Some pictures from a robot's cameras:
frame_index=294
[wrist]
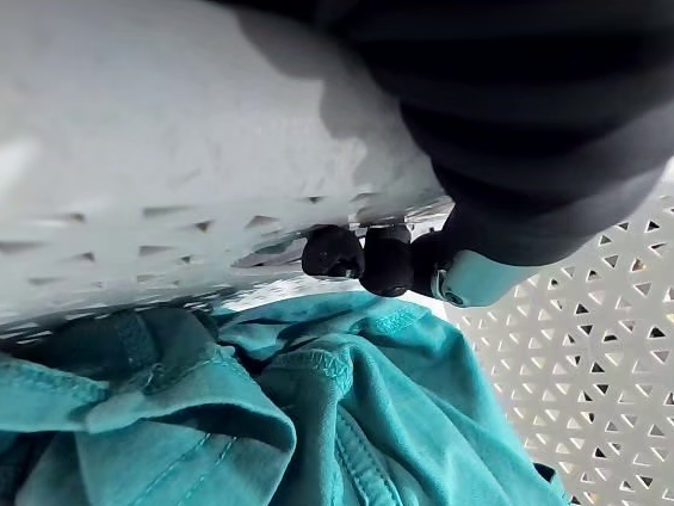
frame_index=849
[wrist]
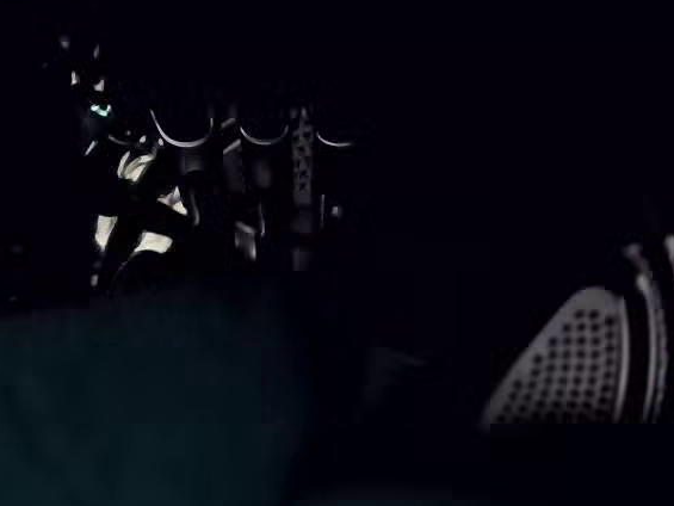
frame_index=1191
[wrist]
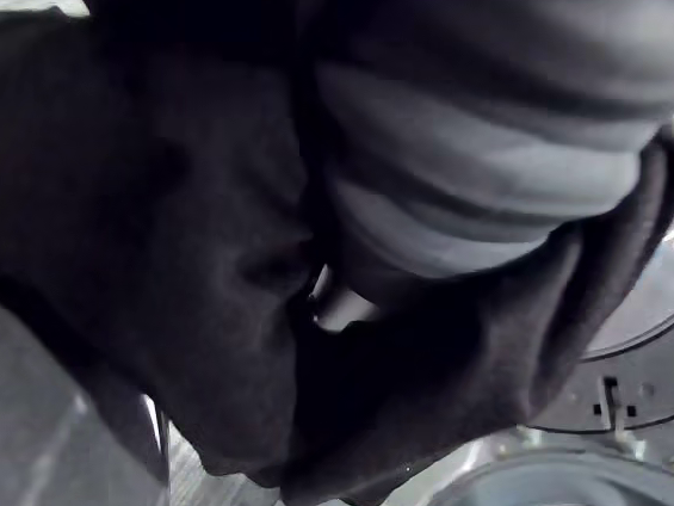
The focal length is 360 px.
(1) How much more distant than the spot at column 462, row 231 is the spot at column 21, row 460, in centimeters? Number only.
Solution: 5.4
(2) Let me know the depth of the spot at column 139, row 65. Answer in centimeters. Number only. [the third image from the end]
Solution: 4.5
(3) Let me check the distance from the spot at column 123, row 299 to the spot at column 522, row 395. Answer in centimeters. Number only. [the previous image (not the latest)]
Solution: 7.8
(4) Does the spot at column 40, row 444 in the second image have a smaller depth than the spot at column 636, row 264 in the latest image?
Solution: yep
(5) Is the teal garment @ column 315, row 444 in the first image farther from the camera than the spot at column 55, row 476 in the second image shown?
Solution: yep
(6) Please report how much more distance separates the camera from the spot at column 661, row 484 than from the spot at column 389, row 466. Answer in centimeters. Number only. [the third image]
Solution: 20.3
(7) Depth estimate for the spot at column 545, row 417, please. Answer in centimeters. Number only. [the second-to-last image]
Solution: 7.4
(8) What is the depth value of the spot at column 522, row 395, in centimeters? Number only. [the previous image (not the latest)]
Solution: 7.5
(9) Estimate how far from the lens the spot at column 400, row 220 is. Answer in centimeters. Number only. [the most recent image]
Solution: 6.7
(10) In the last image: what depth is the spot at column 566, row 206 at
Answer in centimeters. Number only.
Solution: 6.5
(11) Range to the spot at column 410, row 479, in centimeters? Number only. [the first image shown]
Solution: 10.8
